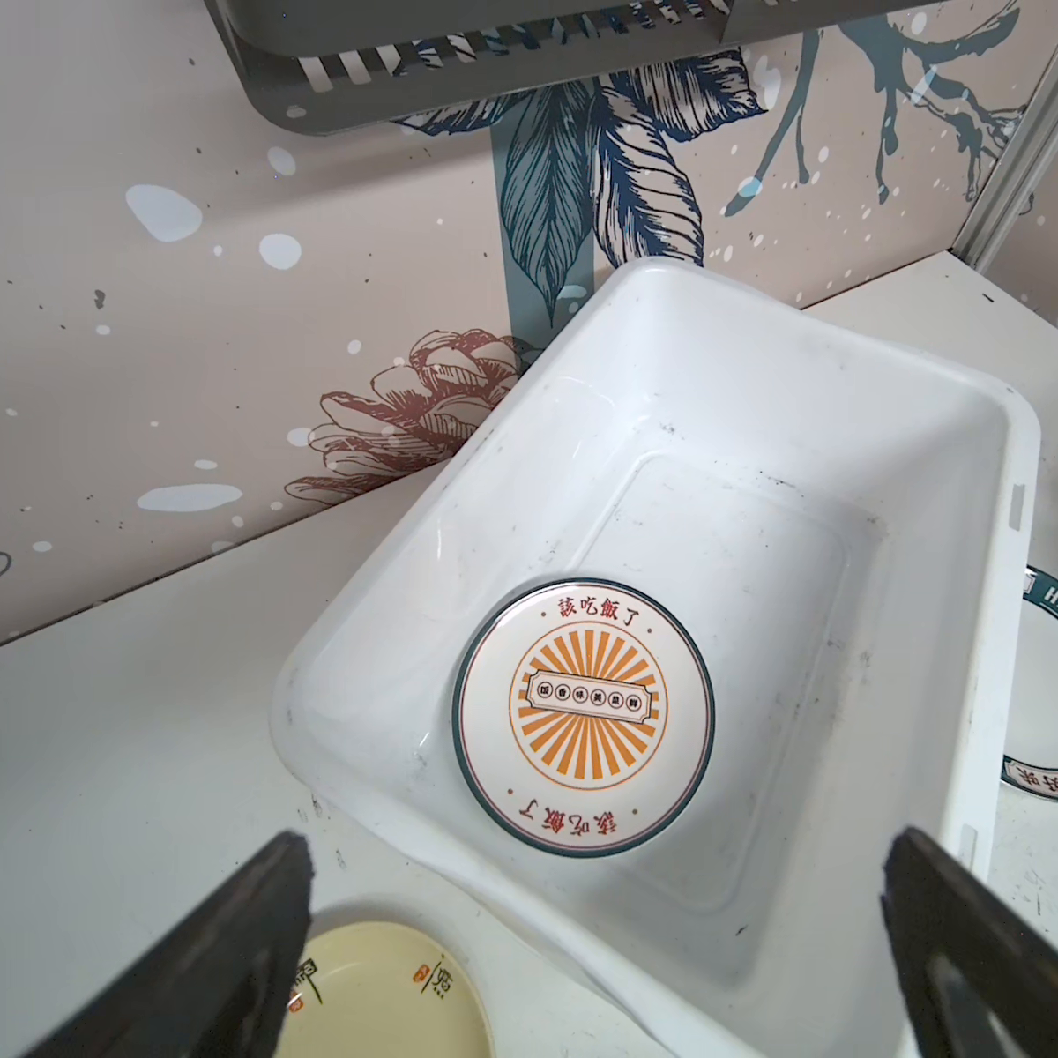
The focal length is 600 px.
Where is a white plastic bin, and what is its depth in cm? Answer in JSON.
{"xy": [761, 465], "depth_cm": 55.1}
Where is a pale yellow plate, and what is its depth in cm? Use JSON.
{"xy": [384, 994], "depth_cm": 33.1}
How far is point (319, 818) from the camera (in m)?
0.381
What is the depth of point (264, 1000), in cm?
8.2
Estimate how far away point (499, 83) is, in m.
0.230
